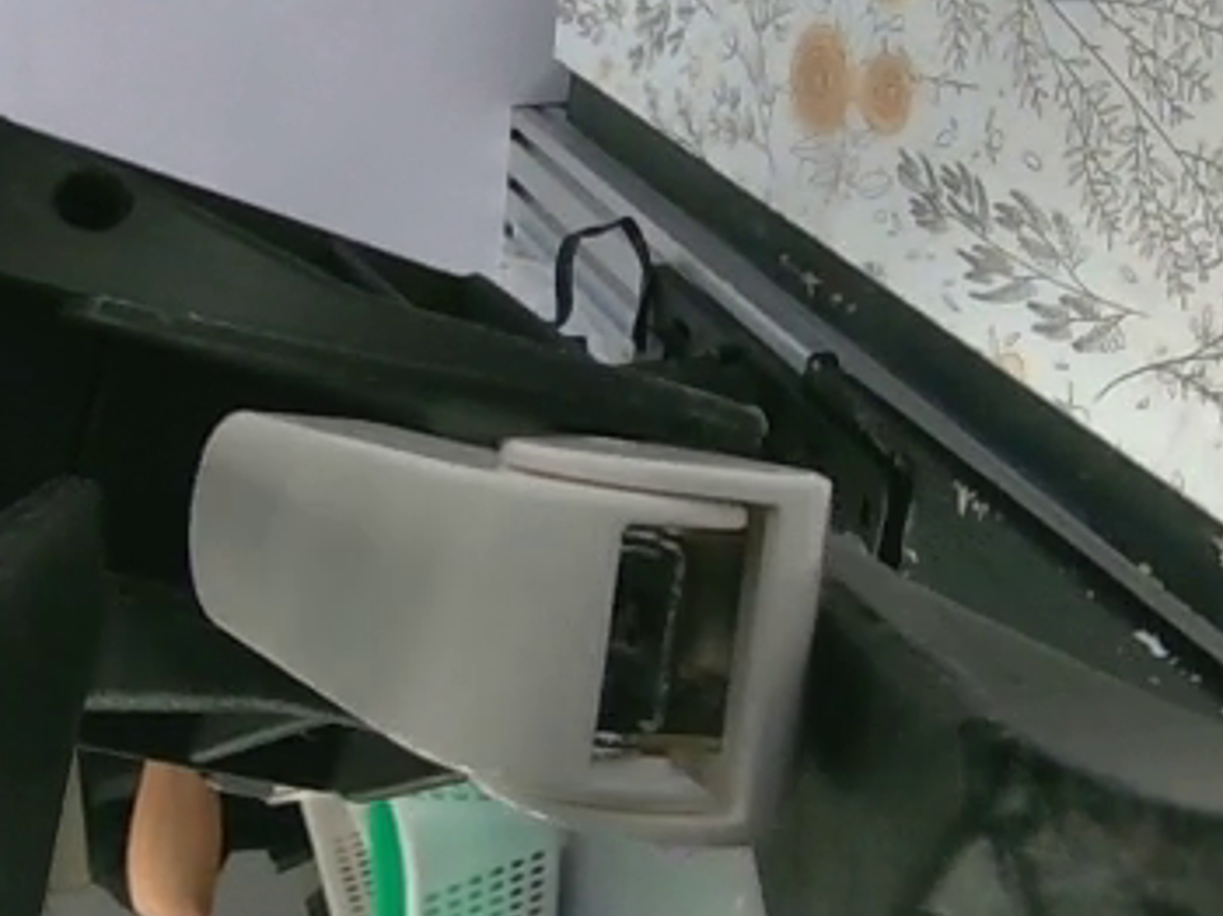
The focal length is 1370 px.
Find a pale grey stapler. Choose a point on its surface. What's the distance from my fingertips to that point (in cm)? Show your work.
Where the fingertips would meet: pixel (404, 512), depth: about 14.9 cm
Pale grey stapler: pixel (504, 599), depth: about 10.5 cm
Forward = object depth - fingertip depth = 10.5 - 14.9 = -4.4 cm
Right of the fingertips: about 0.8 cm
Down from the fingertips: about 0.1 cm
Total distance = sqrt(forward^2 + right^2 + down^2) = sqrt((-4.4)^2 + 0.8^2 + 0.1^2) = 4.5 cm
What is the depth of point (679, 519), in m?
0.104
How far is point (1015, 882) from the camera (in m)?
0.070
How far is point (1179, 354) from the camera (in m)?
0.338
